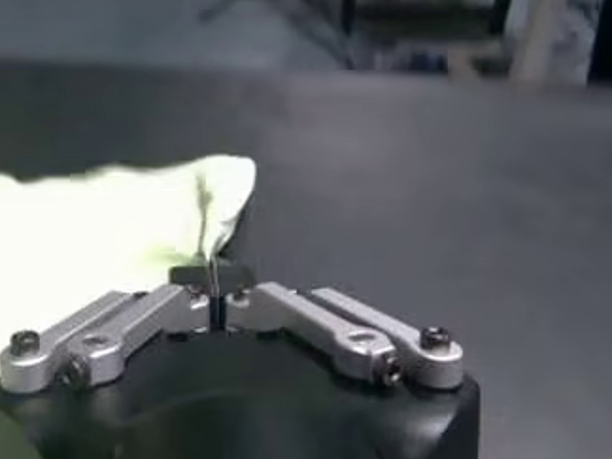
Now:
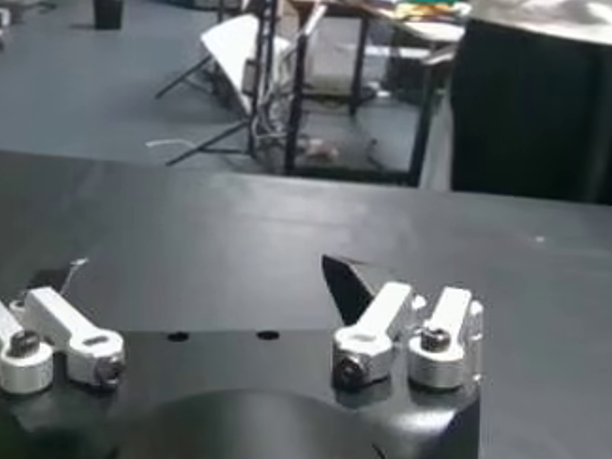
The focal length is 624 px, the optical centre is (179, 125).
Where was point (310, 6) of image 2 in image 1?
out of view
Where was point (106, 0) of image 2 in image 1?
out of view
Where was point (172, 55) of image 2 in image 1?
out of view
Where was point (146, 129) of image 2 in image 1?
out of view
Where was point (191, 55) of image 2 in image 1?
out of view
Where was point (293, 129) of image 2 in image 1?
out of view
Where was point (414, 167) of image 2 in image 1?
out of view
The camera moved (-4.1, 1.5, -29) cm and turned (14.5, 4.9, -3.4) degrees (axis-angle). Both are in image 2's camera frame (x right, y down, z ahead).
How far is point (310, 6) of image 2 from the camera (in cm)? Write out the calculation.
In image 1: out of view, so can't triangulate
Depth ≈ 215.6 cm
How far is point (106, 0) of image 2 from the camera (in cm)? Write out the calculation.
In image 1: out of view, so can't triangulate
Depth ≈ 538.4 cm
